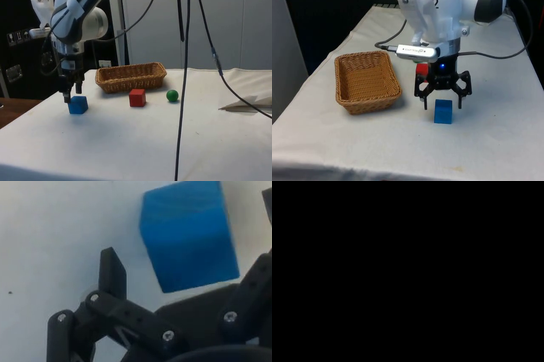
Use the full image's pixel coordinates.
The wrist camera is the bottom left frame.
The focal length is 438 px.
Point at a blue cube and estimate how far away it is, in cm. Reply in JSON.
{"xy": [189, 230], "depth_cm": 24.3}
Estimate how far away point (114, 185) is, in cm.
28.7
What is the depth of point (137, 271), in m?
0.324
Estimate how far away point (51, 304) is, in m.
0.349
